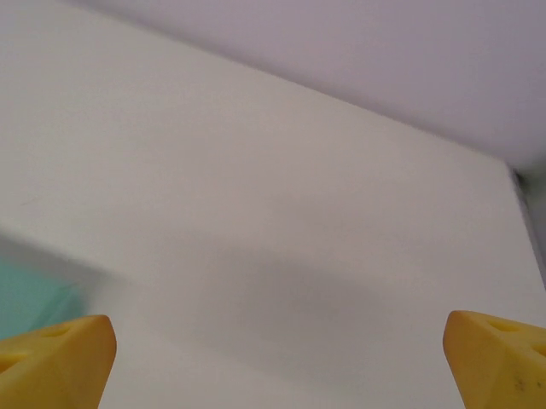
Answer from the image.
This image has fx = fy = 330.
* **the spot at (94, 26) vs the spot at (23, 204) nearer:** The spot at (23, 204)
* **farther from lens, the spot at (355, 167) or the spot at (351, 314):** The spot at (355, 167)
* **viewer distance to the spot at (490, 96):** 0.412 meters
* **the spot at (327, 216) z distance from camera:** 0.342 meters
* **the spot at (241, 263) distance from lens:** 0.287 meters
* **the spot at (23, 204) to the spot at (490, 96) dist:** 0.513 meters
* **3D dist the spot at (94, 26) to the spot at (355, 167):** 0.373 meters
